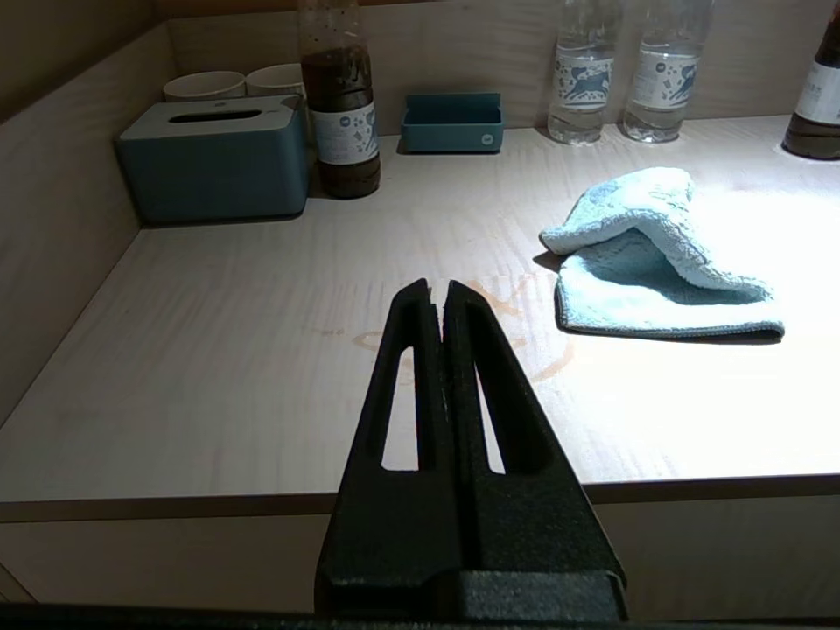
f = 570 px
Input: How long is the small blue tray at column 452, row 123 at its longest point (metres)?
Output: 0.119
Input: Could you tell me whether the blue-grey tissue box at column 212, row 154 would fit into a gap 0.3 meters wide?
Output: Yes.
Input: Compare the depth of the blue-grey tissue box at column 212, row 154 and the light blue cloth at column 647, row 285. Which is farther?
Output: blue-grey tissue box
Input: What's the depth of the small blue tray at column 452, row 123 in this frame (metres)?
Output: 0.673
